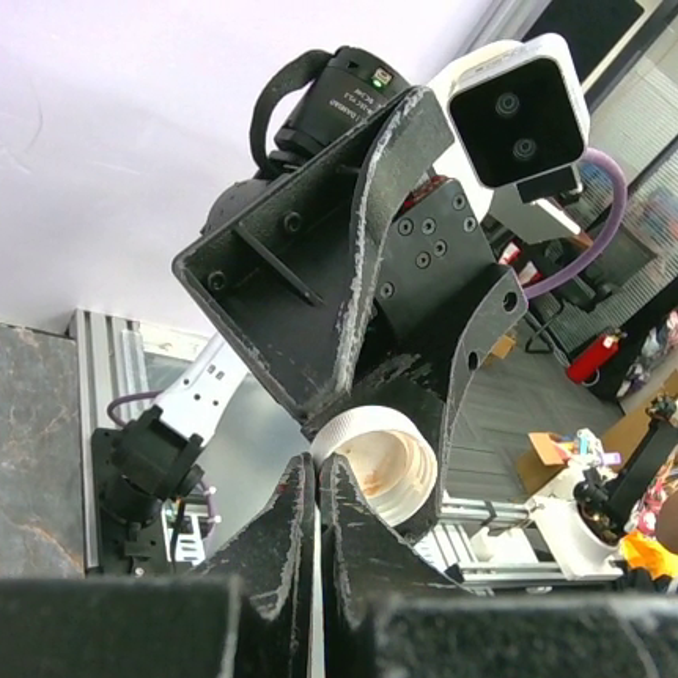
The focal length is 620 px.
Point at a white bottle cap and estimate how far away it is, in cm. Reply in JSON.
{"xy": [395, 464], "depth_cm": 15.2}
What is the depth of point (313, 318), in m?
0.16
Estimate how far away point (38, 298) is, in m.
0.81
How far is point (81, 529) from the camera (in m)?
0.63
